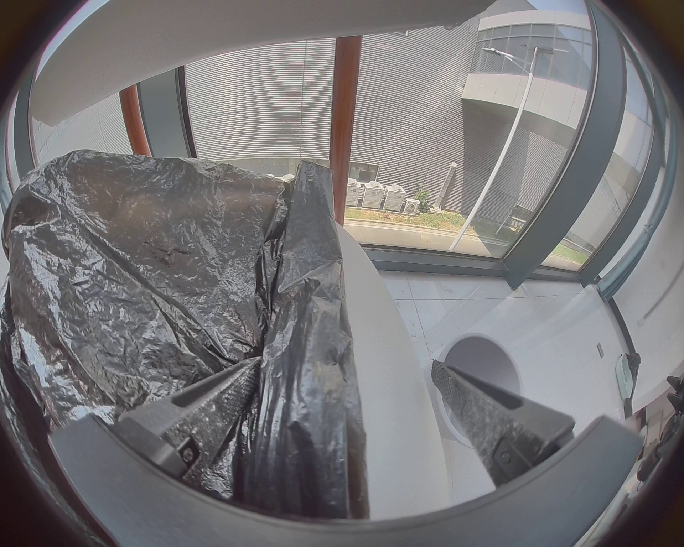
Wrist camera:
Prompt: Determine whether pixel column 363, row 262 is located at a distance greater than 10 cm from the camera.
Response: yes

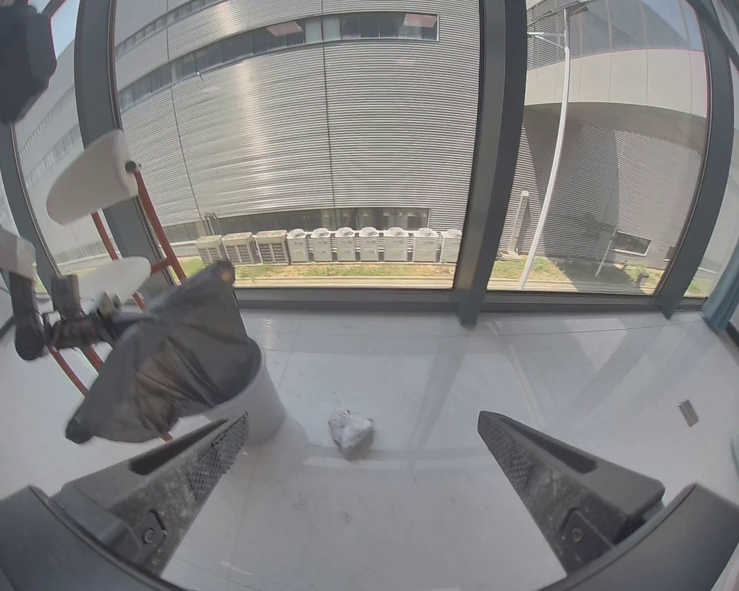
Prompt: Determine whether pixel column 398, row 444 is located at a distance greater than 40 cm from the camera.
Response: yes

